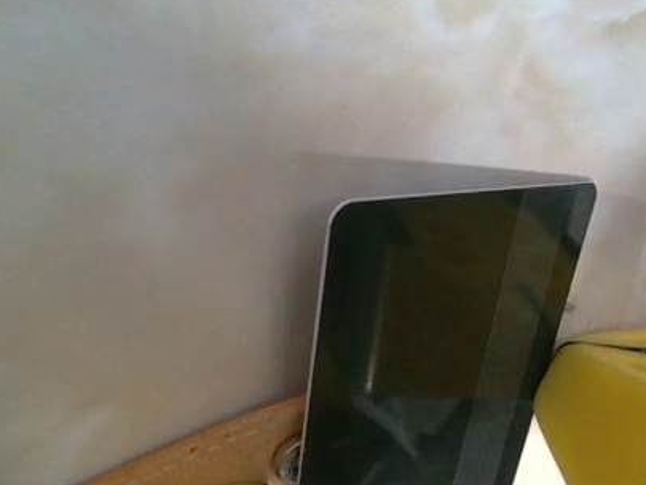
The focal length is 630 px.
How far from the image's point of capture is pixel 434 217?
8.7cm

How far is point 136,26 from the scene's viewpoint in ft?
0.21

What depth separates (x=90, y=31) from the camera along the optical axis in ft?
0.20

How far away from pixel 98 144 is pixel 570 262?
0.253ft

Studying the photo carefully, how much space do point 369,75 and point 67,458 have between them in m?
0.06

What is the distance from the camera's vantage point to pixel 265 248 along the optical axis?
0.259ft

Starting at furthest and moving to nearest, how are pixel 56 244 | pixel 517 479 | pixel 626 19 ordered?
pixel 517 479, pixel 626 19, pixel 56 244

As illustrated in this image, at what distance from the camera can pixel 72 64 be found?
0.06 m

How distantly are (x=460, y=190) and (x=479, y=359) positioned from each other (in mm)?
30

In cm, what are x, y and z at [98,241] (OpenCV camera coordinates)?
(-2.5, 0.0, 6.9)

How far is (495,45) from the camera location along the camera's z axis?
0.08m

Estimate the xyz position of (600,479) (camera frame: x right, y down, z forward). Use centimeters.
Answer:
(4.4, 3.8, 9.6)

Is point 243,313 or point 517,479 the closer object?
point 243,313

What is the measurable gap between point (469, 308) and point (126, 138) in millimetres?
57

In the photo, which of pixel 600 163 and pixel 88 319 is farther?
pixel 600 163

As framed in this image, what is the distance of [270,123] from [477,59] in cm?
3.0

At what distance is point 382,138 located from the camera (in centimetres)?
8.1

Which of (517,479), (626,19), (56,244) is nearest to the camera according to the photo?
(56,244)

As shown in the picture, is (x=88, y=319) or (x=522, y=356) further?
(x=522, y=356)

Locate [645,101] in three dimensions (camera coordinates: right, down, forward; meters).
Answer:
(0.052, -0.023, 0.101)

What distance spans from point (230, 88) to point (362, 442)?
0.185 ft

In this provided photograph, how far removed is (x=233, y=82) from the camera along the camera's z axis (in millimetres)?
70

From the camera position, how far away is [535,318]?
0.11 metres
